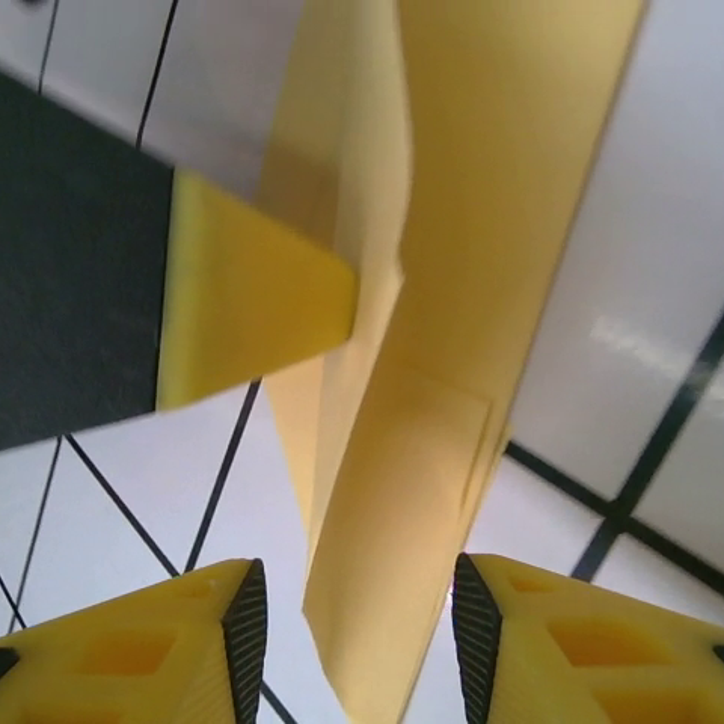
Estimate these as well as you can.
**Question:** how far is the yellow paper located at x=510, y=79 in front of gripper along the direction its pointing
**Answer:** around 70 mm

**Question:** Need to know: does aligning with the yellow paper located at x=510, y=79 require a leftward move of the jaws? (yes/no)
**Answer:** no

